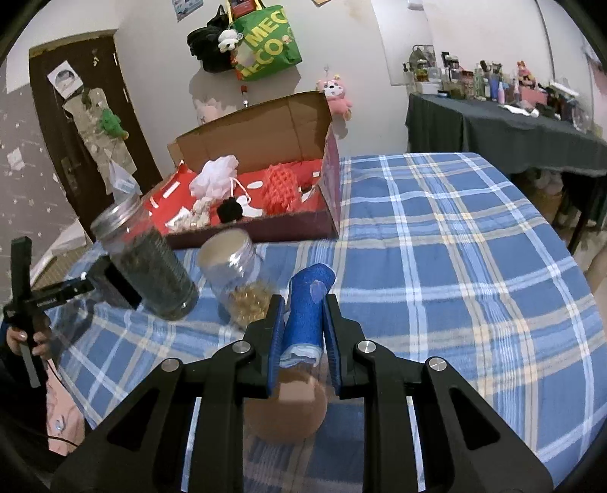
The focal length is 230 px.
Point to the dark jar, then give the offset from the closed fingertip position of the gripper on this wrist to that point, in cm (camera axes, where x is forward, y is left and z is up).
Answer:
[151, 257], offset (4.7, 13.3, 2.3)

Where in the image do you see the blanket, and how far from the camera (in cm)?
(455, 265), 17.5 cm

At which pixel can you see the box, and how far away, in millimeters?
(261, 151), 458 millimeters

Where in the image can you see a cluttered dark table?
(511, 124)

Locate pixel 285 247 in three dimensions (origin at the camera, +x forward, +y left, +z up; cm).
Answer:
(25.0, 1.7, -0.6)

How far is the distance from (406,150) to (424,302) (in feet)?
4.341

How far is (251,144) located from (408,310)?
0.430m

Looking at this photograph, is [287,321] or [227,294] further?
[227,294]

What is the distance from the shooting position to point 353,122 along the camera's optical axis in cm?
118.0

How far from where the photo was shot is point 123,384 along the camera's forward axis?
14.9 cm

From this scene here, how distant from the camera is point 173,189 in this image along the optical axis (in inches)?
17.75

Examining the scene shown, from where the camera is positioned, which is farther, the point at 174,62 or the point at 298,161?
the point at 174,62

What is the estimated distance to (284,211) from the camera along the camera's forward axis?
0.900 feet

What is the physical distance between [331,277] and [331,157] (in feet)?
0.636

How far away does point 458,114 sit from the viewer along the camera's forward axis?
51.6 centimetres

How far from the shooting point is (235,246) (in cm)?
14.4

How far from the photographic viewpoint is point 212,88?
3.764ft

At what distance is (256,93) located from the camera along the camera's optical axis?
3.763ft

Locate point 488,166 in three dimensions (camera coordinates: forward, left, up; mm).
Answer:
(271, -297, 121)

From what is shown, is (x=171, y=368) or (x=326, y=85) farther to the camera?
(x=326, y=85)

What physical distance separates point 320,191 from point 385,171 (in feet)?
0.643
